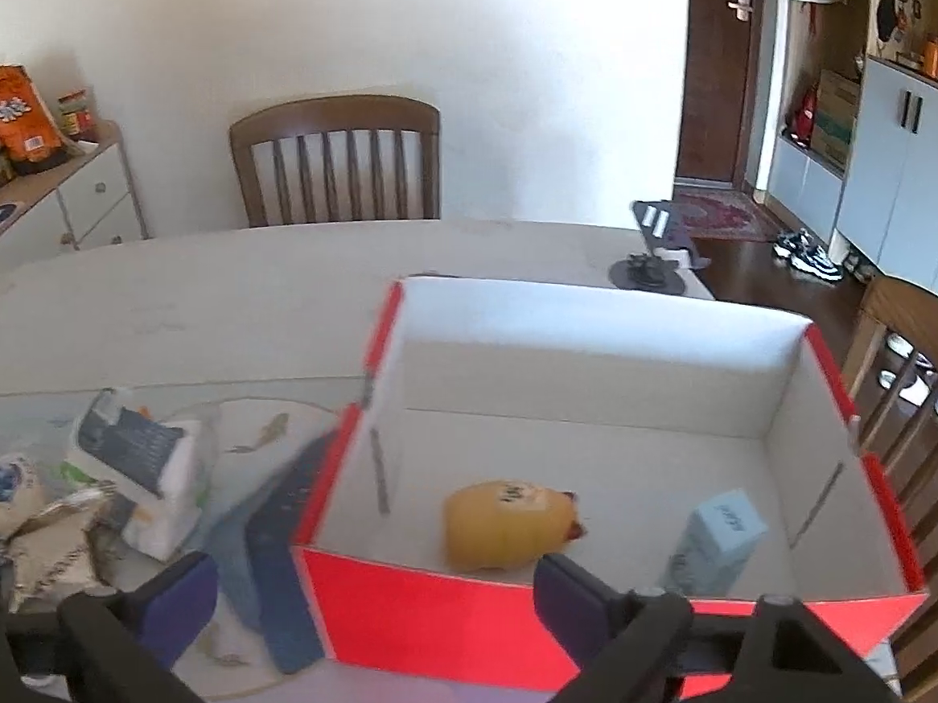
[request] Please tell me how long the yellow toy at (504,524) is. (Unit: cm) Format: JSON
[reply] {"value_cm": 7.7}
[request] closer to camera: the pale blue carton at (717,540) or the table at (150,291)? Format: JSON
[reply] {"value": "pale blue carton"}
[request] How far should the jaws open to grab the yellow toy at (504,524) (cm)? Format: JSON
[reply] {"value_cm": 5.0}
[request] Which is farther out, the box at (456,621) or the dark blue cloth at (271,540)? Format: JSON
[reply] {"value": "dark blue cloth"}
